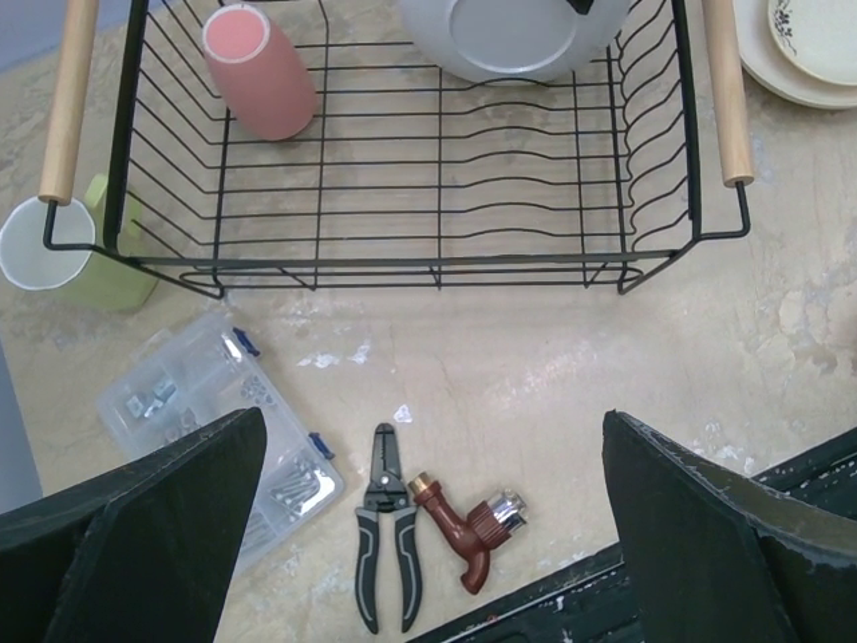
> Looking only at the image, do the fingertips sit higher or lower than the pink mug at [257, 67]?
Lower
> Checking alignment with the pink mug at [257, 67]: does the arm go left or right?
Left
